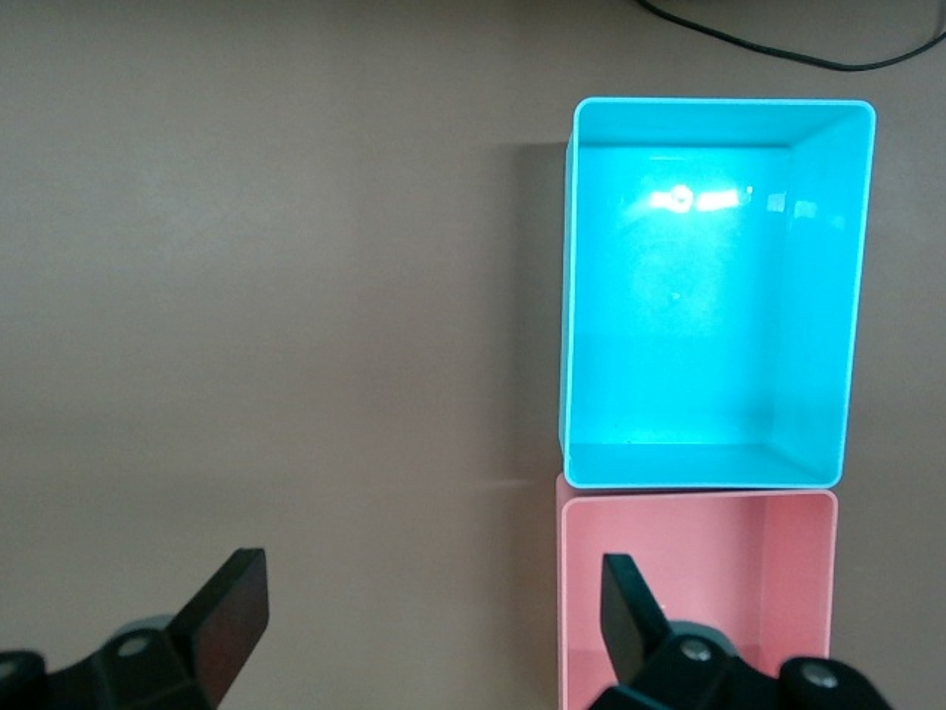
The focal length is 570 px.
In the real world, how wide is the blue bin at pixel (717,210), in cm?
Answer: Roughly 24.5 cm.
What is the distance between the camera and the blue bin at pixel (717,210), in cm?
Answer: Roughly 55.8 cm.
